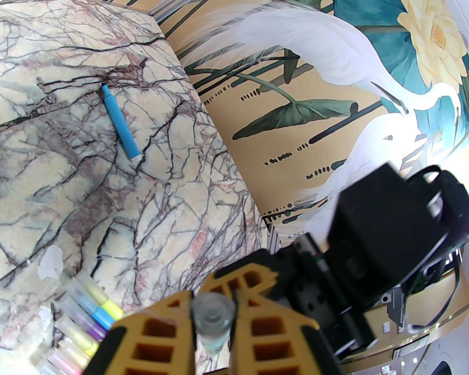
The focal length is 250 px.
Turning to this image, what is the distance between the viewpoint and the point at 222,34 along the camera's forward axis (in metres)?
0.567

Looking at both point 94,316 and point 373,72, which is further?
point 373,72

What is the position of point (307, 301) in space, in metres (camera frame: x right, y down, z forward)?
(0.058, 0.074, 0.128)

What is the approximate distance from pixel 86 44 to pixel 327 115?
0.573m

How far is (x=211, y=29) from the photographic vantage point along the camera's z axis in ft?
1.863

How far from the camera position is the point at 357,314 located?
4.37 inches

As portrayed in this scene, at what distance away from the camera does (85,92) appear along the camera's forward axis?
0.269 metres

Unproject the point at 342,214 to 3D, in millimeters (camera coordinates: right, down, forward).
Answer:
(45, 12, 75)

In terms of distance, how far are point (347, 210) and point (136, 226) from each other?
25.0 centimetres

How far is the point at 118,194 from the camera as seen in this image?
0.892 ft

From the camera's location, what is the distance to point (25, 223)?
0.159 metres

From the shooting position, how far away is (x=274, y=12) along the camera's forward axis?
504 millimetres

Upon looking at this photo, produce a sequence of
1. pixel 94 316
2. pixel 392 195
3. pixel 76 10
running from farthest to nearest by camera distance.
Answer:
pixel 76 10, pixel 94 316, pixel 392 195

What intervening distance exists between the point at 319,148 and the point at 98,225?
57.7 centimetres

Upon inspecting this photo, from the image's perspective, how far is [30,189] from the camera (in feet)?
0.572

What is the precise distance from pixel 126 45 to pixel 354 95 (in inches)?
21.95

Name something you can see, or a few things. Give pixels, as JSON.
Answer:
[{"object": "clear cap", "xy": [213, 319]}]
